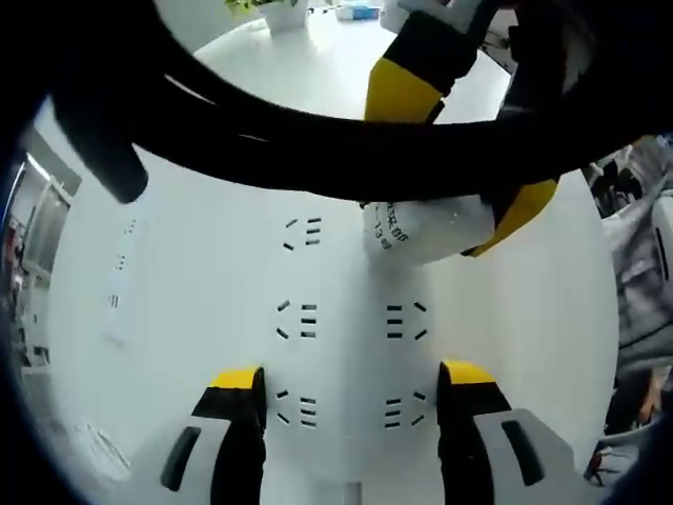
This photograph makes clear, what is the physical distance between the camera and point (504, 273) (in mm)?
131

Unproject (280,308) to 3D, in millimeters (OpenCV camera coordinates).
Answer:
(-34, 22, 109)

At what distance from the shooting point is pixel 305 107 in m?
0.19

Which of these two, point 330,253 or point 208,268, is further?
point 208,268

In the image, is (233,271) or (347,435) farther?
(233,271)

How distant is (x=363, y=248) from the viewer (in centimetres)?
10.7

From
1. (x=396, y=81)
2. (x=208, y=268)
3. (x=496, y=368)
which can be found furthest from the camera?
(x=208, y=268)

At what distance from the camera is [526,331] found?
11.8cm

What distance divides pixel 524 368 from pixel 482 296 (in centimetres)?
7.0

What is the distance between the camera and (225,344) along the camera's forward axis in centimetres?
12.0

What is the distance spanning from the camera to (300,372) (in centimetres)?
9.4

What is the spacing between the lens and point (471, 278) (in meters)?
0.13

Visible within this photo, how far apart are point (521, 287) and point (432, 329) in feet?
0.30

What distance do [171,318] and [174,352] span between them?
0.03m

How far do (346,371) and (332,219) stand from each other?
0.07 metres

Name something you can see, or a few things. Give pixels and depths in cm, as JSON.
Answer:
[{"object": "white counter", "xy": [210, 274], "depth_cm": 14.0}, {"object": "power strip", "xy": [347, 325], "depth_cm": 9.7}, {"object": "charger", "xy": [426, 226], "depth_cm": 6.6}]

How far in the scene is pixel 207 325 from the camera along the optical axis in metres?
0.13

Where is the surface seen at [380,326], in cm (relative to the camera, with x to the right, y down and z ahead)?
(1.5, 2.8, 9.7)
